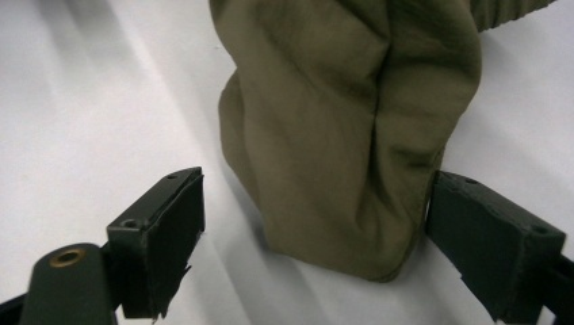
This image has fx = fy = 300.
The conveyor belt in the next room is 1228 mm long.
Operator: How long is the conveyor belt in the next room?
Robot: The conveyor belt in the next room is 1228 mm long.
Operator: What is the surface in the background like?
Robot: It is a plain, whitish surface with some soft shadows.
Operator: Is distance camera to the point at x=385, y=98 smaller than 0.054 m?
Robot: no
Operator: the depth at the point at x=433, y=25 in meters?
Robot: The camera is 0.066 m from the point at x=433, y=25.
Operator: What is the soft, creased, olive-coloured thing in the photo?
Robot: A piece of fabric
Operator: What's the camera depth reading for the spot @ x=345, y=136 in meters?
Robot: Close to 0.074 m.
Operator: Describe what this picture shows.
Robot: A wrist camera looks past two dark gripper fingers at creased olive fabric hanging or lying in front of a white surface.
Operator: How far do you reckon the spot @ x=345, y=136 is from the point at x=50, y=90 in meters?
Robot: Just about 0.173 m.
